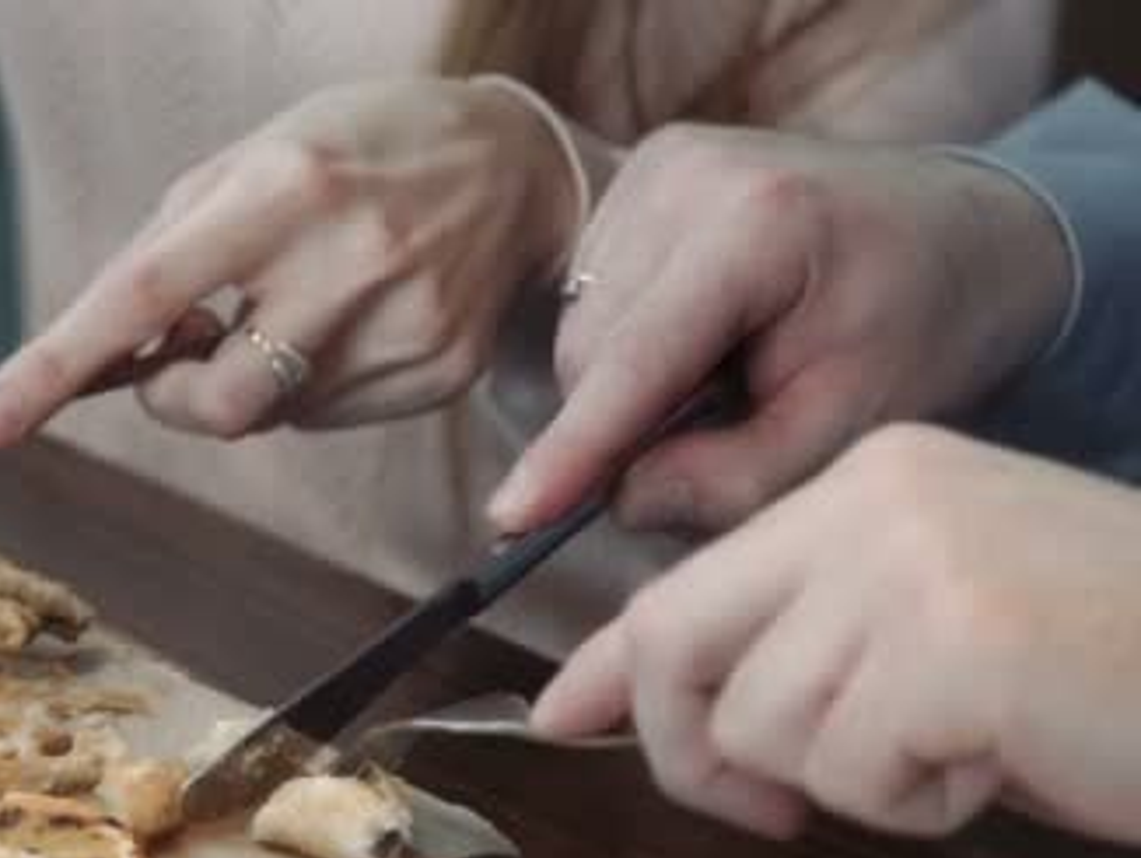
Query: What's the range from the camera to the knife @ column 414, row 642? No need to be exact.
Result: The depth is 94cm.
